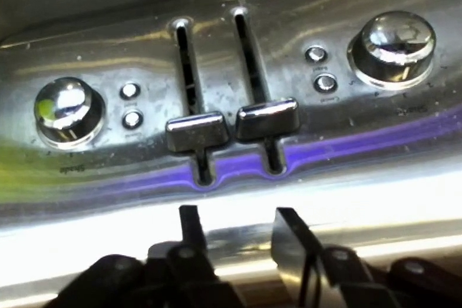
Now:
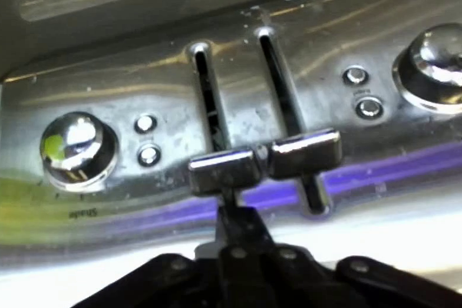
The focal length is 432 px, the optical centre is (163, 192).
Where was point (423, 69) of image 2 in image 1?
[372, 50]
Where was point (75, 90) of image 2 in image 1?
[67, 58]
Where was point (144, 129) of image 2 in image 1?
[129, 95]
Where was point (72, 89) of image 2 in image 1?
[63, 57]
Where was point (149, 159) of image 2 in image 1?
[132, 123]
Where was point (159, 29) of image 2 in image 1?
[145, 5]
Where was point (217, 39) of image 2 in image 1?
[197, 16]
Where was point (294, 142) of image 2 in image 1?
[259, 109]
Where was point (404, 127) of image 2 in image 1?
[353, 100]
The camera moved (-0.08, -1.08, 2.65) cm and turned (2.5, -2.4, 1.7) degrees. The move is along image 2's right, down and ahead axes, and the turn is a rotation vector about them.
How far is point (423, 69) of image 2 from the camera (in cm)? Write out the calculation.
In image 1: (372, 50)
Lens distortion: small
Corrected for the turn = (372, 50) rotated by (-2.5, 2.4, -1.7) degrees = (388, 61)
Parallax in x = 388 - 423 = -35 px
Pixels from centre = 388 - 163 = 225 px
Depth = (focal length * move right - pixels from centre * move ahead) / parallax = (432 * (-0.08) - 225 * 2.65) / (-35) = (-34.56 - 596.25) / (-35) = -630.81 / (-35) = 18.0 cm
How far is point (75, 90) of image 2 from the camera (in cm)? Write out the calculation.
In image 1: (67, 58)
Lens distortion: small
Corrected for the turn = (67, 58) rotated by (-2.5, 2.4, -1.7) degrees = (83, 82)
Parallax in x = 83 - 75 = 8 px, too small to triangulate
Depth by eye ~ 23.7 cm
